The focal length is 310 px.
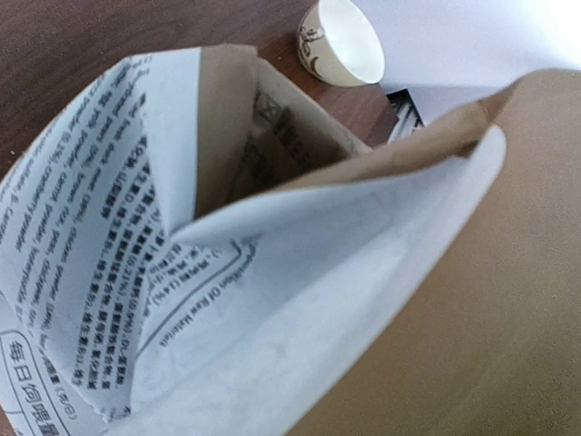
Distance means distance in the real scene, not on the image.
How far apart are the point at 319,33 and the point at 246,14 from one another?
8.3 cm

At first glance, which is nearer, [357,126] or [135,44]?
[135,44]

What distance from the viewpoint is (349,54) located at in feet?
1.123

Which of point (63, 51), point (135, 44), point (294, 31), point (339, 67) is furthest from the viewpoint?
point (294, 31)

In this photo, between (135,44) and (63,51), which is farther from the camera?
(135,44)

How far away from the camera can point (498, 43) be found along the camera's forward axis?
1.094ft

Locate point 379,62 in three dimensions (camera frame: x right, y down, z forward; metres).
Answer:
(0.101, -0.205, 0.334)

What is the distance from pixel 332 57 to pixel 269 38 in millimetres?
78

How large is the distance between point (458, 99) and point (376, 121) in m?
0.179

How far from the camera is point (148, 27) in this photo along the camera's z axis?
201 mm

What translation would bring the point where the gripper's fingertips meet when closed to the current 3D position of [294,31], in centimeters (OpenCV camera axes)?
(-0.6, -29.0, 22.7)

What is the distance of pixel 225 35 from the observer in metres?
0.254

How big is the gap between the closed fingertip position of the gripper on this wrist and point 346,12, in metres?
0.376

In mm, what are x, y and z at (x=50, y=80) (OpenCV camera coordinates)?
(-178, -105, 151)

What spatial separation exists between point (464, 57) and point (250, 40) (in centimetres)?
33.7

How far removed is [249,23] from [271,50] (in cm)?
4.0

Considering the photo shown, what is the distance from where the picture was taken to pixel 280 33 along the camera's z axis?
0.305 m

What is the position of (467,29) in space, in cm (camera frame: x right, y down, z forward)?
(25.3, -29.5, 34.4)

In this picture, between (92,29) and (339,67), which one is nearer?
(92,29)

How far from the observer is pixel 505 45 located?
1.089ft

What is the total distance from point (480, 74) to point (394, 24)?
6.28 inches

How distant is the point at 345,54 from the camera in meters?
0.343

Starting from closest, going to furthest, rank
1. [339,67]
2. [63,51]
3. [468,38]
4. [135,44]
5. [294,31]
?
[63,51], [135,44], [339,67], [294,31], [468,38]

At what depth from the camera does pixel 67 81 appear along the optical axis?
0.526ft

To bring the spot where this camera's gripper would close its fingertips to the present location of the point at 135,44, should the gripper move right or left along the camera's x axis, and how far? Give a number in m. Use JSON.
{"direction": "left", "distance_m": 0.134}

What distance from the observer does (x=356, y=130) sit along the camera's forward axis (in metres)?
0.390
